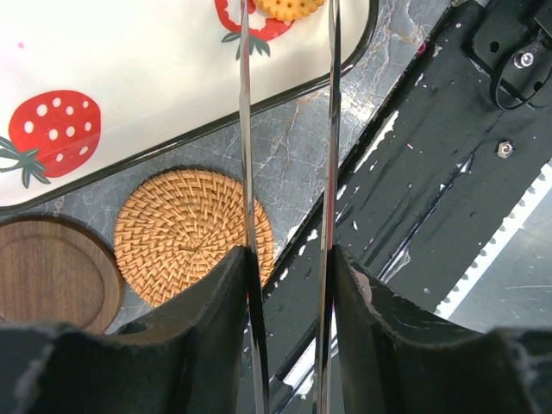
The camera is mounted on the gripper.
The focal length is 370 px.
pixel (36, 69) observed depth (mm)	204
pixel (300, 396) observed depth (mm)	276
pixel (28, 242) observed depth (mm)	225
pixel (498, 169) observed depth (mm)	241
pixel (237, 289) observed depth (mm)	112
